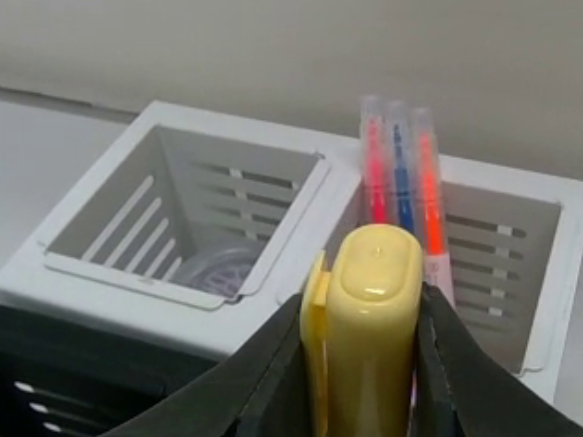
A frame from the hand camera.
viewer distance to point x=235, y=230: 13.2 inches.
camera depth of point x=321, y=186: 10.7 inches.
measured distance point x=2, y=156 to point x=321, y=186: 13.0 inches.
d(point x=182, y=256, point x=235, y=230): 1.3 inches.
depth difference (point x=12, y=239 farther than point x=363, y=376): 13.7 inches.
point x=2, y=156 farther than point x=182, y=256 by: 7.0 inches.
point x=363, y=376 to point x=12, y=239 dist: 15.4 inches.
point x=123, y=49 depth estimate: 21.0 inches.
